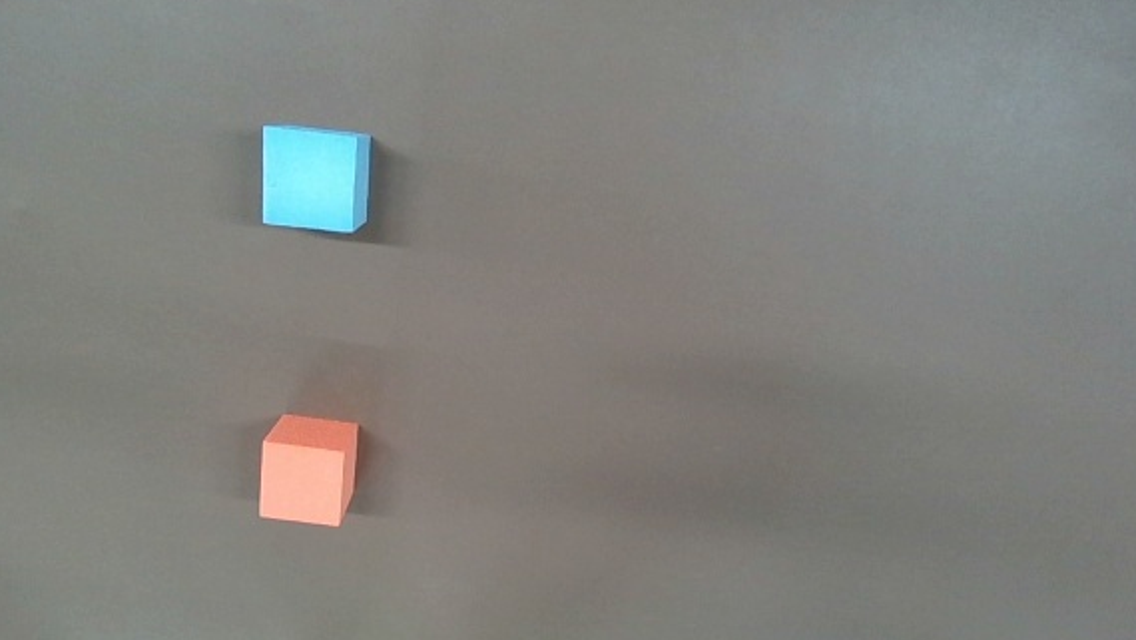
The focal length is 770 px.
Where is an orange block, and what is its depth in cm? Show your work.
Location: (307, 451)
Edge pixels: (301, 520), (314, 419)
Size in pixels = √((314 − 301)² + (520 − 419)²) = 102 px
Physical size ≈ 7.9 cm
Depth = focal length × physical size / size in pixels = 770 × 7.9 / 102 = 59.6 cm
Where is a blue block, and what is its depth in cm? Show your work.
Location: (311, 166)
Edge pixels: (263, 176), (366, 182)
Size in pixels = √((366 − 263)² + (182 − 176)²) = 103 px
Physical size ≈ 6.6 cm
Depth = focal length × physical size / size in pixels = 770 × 6.6 / 103 = 49.3 cm
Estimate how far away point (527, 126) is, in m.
0.547
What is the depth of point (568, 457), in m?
0.638
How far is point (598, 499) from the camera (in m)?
0.652
